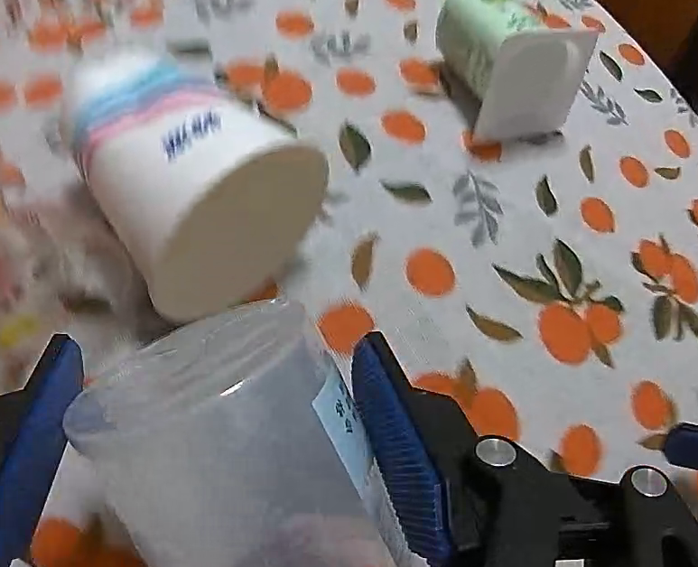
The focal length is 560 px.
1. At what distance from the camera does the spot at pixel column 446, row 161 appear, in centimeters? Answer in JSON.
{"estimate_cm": 25.0}
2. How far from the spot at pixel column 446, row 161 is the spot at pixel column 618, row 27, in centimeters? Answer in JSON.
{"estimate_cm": 22.2}
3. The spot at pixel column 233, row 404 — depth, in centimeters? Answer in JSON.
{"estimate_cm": 8.9}
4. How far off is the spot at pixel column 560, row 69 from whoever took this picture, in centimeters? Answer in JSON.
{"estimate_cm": 23.8}
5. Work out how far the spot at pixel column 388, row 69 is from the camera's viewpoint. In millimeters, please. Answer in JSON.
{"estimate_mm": 272}
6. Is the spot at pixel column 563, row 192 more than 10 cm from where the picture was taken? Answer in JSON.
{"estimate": true}
